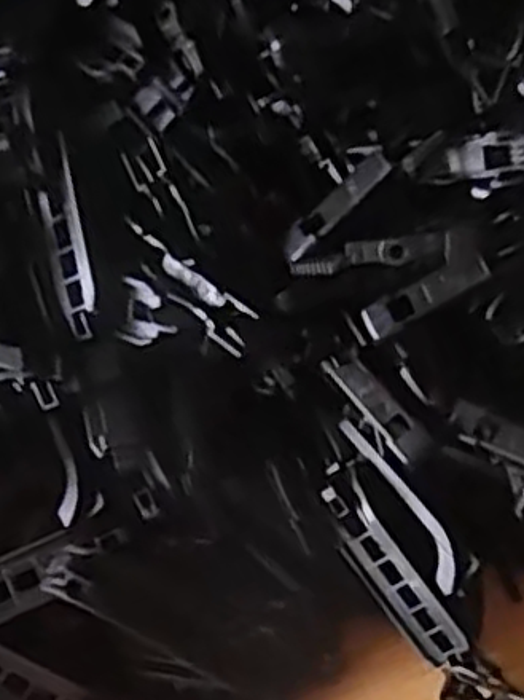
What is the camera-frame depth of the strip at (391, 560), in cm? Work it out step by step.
Edge pixels: (329, 479), (459, 666)
Real size across the view ≈ 7.2 cm
Size in the image = √((459 - 329)² + (666 - 479)²) = 228 px
Focal length ≈ 990 px
Depth = focal length · real size / size in the image = 990 · 7.2 / 228 = 31.3 cm
